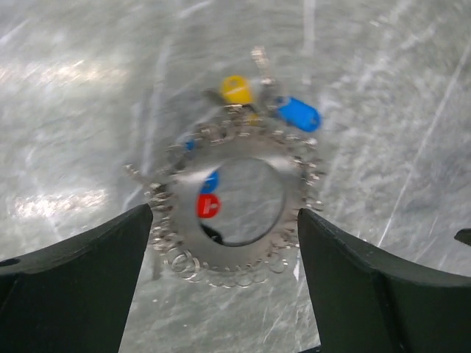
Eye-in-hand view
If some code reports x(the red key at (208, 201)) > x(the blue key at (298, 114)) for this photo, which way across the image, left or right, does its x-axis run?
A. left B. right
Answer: A. left
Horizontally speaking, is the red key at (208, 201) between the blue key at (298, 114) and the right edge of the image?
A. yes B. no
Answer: B. no
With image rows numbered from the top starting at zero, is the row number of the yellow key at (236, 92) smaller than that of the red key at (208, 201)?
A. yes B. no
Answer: A. yes
